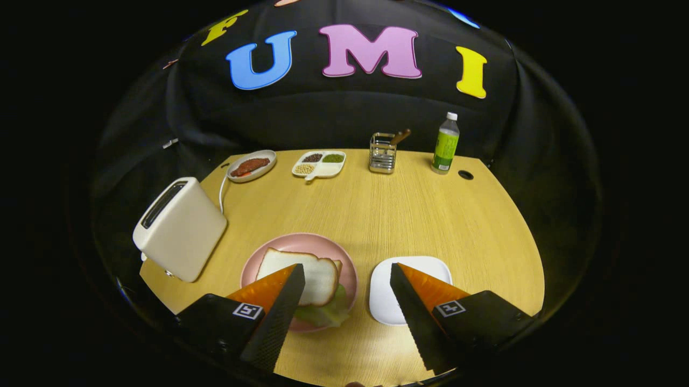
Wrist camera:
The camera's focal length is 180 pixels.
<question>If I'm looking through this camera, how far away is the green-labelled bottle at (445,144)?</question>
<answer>About 16.6 inches</answer>
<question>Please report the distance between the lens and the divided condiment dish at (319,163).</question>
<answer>About 21.3 inches</answer>
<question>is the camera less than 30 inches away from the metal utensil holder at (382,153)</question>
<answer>Yes</answer>
